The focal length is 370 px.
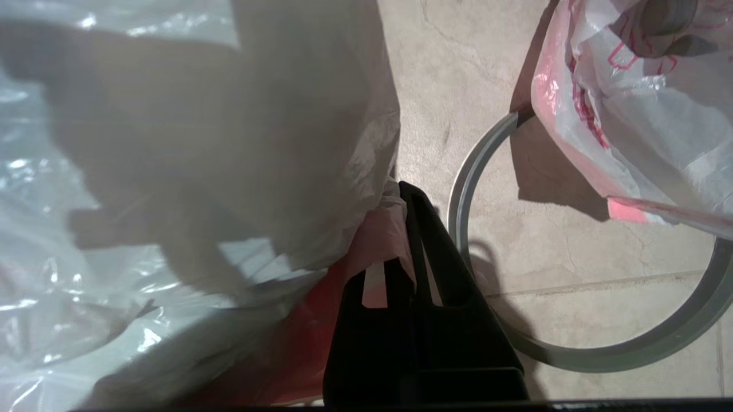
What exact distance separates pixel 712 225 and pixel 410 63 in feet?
0.767

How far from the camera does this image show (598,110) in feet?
0.911

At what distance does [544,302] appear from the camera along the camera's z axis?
34.0 cm

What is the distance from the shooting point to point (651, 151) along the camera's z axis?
23.1cm

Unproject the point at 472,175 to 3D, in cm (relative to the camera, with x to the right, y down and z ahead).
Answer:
(9.2, -2.8, 32.3)

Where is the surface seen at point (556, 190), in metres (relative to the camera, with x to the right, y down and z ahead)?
(0.169, -0.016, 0.329)

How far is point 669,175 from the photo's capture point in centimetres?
21.7

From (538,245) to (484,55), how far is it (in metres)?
0.175

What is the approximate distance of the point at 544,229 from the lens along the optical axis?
33.3cm

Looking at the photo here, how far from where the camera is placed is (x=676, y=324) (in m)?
0.336

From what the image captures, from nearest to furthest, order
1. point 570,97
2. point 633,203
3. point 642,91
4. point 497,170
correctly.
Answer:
point 633,203 → point 642,91 → point 570,97 → point 497,170

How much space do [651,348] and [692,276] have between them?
7.6 centimetres

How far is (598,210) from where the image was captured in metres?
0.330

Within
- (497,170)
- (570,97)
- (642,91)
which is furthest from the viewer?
(497,170)

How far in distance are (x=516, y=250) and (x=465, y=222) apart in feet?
0.177

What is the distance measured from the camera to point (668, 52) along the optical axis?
27.3 cm

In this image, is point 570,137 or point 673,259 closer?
point 570,137

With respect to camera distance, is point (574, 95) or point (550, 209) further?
point (550, 209)

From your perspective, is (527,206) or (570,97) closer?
(570,97)

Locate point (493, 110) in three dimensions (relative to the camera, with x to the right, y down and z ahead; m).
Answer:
(0.110, -0.085, 0.322)

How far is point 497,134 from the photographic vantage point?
0.308m

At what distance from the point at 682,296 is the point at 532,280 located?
5.44 inches

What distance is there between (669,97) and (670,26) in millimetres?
94
